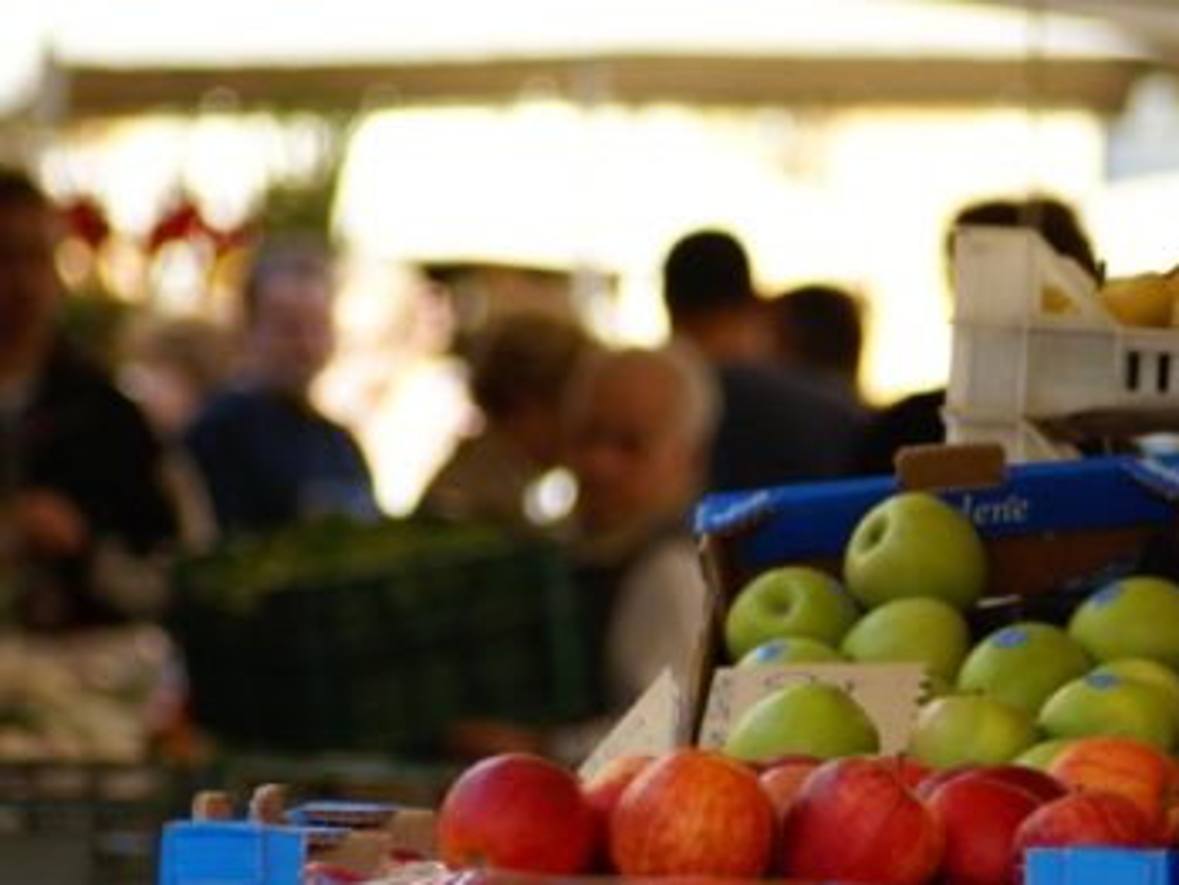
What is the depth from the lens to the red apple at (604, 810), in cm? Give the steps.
Edges: (648, 754), (602, 866)
Physical span across the line of sight ~ 6.3 cm
Apparent span = sqrt((648 - 602)**2 + (866 - 754)**2) = 121 px
Focal length ~ 10880 px
Depth = focal length * physical span / apparent span = 10880 * 6.3 / 121 = 566.5 cm
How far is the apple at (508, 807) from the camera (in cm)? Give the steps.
Edges: (437, 820), (598, 820)
Physical span across the line of sight ~ 8.2 cm
Apparent span = 598 - 437 = 161 px
Depth = focal length * physical span / apparent span = 10880 * 8.2 / 161 = 554.1 cm
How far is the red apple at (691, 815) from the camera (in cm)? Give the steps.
Edges: (608, 816), (775, 816)
Physical span across the line of sight ~ 8.5 cm
Apparent span = 775 - 608 = 167 px
Depth = focal length * physical span / apparent span = 10880 * 8.5 / 167 = 553.8 cm
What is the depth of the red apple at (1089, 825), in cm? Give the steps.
Edges: (1015, 836), (1163, 831)
Physical span across the line of sight ~ 7.5 cm
Apparent span = sqrt((1163 - 1015)**2 + (836 - 831)**2) = 148 px
Depth = focal length * physical span / apparent span = 10880 * 7.5 / 148 = 551.4 cm
